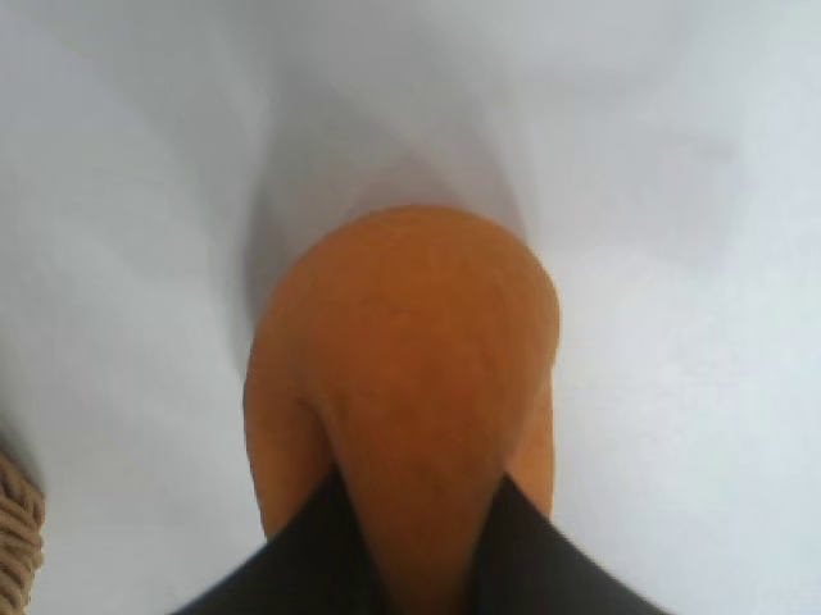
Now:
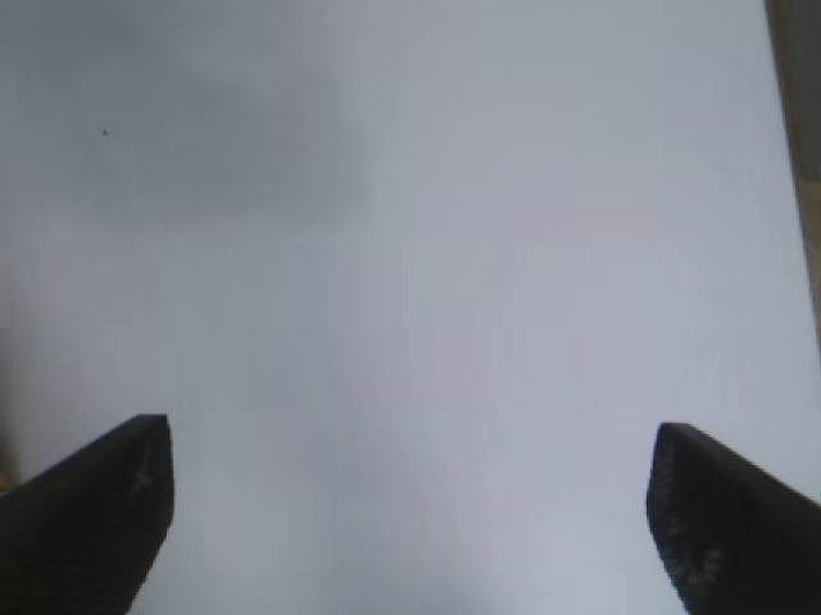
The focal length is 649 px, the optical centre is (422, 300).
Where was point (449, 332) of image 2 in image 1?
out of view
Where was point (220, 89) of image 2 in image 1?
out of view
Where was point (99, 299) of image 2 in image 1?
[206, 253]
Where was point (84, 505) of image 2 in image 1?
on the gripper
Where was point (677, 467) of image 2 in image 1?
on the gripper
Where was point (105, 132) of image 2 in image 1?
out of view
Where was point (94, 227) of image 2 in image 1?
[193, 115]
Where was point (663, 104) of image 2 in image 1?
out of view
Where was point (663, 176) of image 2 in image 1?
out of view
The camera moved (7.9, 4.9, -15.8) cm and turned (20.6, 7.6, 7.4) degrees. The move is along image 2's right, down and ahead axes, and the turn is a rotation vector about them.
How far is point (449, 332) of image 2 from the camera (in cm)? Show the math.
Same point in image 1: out of view, so can't triangulate
Depth ≈ 30.5 cm
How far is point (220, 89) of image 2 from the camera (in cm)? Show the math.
Same point in image 1: out of view, so can't triangulate
Depth ≈ 27.6 cm
